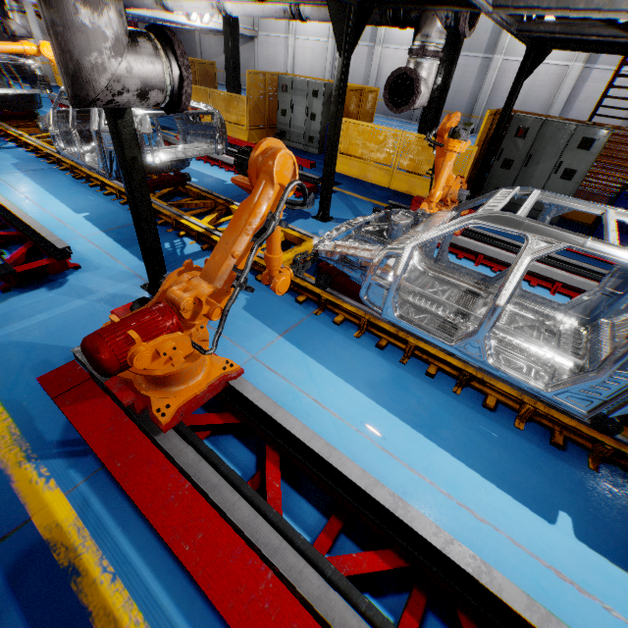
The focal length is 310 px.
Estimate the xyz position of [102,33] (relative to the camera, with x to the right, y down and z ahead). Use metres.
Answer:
(-1.39, -1.84, 2.07)

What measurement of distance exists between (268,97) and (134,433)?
13026 millimetres

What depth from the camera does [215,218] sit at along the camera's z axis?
609 centimetres

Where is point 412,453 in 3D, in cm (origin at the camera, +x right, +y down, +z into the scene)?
(90, 127, 286)

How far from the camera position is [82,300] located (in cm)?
400

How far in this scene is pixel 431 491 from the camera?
262cm

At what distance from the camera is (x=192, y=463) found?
221cm

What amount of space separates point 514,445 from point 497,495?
60 cm

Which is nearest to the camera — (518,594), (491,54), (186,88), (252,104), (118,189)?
(518,594)

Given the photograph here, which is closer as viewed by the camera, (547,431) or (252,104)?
(547,431)

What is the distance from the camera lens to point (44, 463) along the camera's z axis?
2467mm

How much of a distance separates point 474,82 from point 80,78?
24.7 m

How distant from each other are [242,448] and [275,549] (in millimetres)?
965

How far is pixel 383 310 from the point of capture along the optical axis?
138 inches

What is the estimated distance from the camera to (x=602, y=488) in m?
2.79

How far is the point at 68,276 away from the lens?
4367 mm

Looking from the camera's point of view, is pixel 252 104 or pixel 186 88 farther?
pixel 252 104

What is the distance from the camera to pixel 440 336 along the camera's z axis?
10.7 feet

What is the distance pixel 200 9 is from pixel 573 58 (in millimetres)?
20414

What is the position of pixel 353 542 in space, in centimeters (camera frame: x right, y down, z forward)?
(29, 165, 228)

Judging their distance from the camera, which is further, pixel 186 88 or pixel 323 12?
pixel 323 12

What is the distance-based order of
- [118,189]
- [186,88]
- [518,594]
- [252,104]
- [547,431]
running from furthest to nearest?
[252,104]
[118,189]
[547,431]
[186,88]
[518,594]

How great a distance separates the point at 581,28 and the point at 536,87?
18.0 meters
